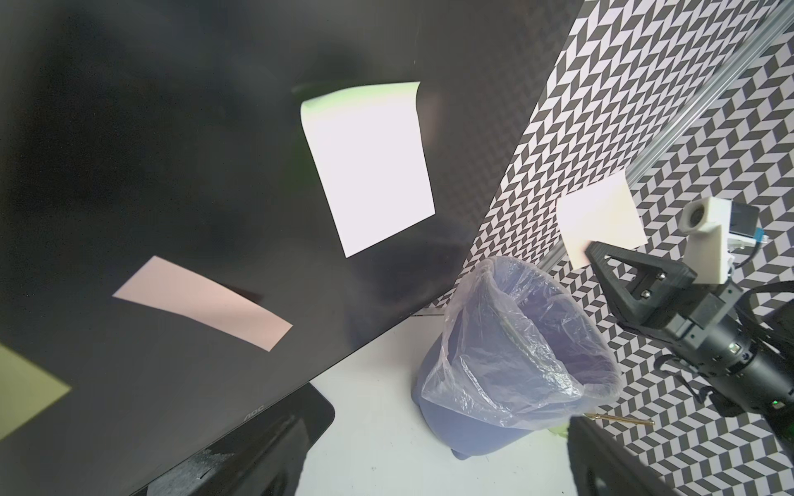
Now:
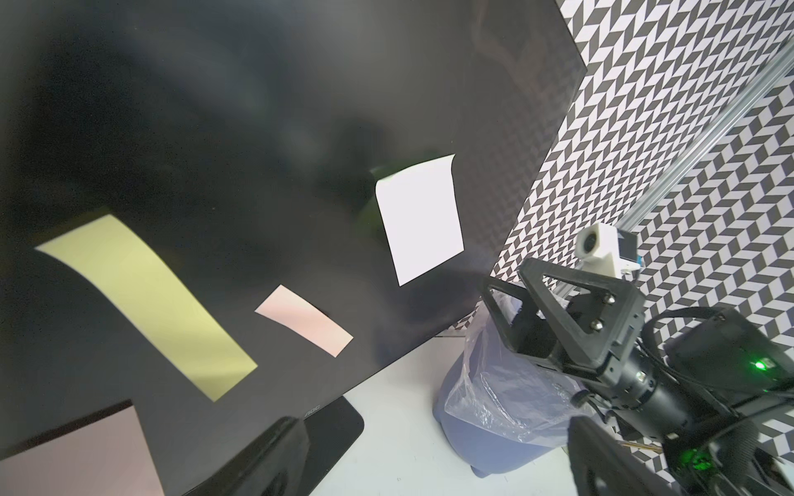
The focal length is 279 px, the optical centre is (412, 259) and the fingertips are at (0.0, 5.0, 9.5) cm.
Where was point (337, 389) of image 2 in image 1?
[284, 386]
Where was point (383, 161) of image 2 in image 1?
[313, 78]
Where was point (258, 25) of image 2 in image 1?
out of view
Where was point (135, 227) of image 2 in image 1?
out of view
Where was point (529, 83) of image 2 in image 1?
[518, 8]
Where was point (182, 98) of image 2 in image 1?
out of view
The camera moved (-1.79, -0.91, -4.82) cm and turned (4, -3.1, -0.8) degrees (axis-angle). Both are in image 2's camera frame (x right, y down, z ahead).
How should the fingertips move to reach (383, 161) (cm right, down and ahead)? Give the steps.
Same point in image 1: (313, 78)
Lens distortion: small
With the camera's turn undone = (313, 78) rotated by (-4, 3.1, 0.8) degrees = (336, 106)
Shift in y = 106 - 161 = -55 px
Pixels from centre = 106 - 259 = -153 px
Depth = (focal length * move down - pixels from centre * move ahead) / shift = (279 * (-0.91) - (-153) * (-4.82)) / (-55) = (-253.89 - 737.46) / (-55) = -991.35 / (-55) = 18.0 cm
Right of the camera: about -1.9 cm
Down from the camera: about -6.0 cm
From the fingertips = (right, down, depth) - fingertips = (-1.9, -6.0, 18.0) - (0.0, 5.0, 9.5) = (-1.9, -11.0, 8.5) cm
Between the fingers? no
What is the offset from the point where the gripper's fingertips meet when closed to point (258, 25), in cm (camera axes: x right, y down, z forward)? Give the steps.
Same point in image 1: out of view, so can't triangulate
Depth by eye: about 9.6 cm
Right of the camera: about -5.3 cm
Down from the camera: about -7.6 cm
From the fingertips = (right, down, depth) - fingertips = (-5.3, -7.6, 9.6) - (0.0, 5.0, 9.5) = (-5.3, -12.6, 0.1) cm
Between the fingers? no
